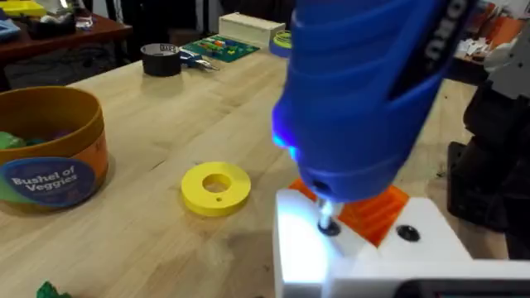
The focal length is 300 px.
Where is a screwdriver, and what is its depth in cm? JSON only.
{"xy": [364, 91], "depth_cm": 9.1}
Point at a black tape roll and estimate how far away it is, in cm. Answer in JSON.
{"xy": [161, 60], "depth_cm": 65.4}
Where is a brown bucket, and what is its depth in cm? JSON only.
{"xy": [58, 153], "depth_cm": 30.1}
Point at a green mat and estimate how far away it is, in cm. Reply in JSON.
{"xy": [219, 48], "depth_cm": 85.7}
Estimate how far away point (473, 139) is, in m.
0.42
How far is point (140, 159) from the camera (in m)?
0.44
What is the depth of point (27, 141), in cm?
38.3
